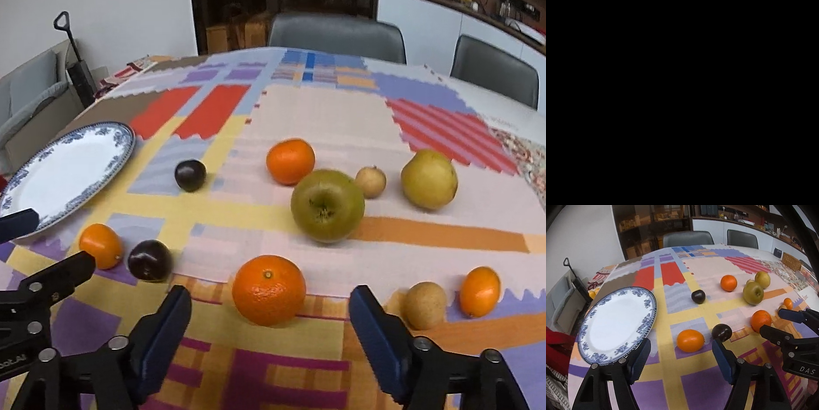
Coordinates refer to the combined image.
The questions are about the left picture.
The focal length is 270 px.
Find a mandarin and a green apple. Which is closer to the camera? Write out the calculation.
Mandarin: pixel (268, 291), depth ~ 13.0 cm
Green apple: pixel (327, 205), depth ~ 16.2 cm
Compare the depths: 13.0 < 16.2
Closer: mandarin
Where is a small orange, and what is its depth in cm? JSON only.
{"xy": [480, 291], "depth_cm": 12.5}
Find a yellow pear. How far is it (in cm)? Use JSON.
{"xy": [430, 179], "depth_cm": 17.9}
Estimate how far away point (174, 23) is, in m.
1.27
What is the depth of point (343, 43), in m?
0.58
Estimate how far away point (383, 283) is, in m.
0.16
